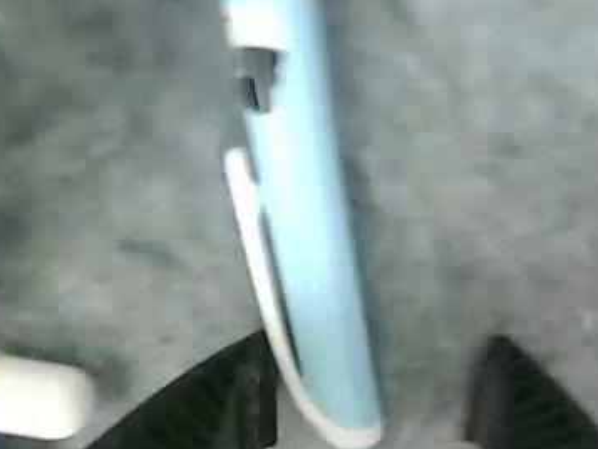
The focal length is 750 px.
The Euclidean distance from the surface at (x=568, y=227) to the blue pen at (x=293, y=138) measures 0.045 metres.
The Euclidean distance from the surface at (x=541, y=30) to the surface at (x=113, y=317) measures 0.077 metres.
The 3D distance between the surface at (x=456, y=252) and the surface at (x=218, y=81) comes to 0.044 metres.
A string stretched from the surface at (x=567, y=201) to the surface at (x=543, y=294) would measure 0.016 metres.
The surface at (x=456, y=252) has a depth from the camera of 0.115 metres.
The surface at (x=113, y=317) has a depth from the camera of 0.120 metres.
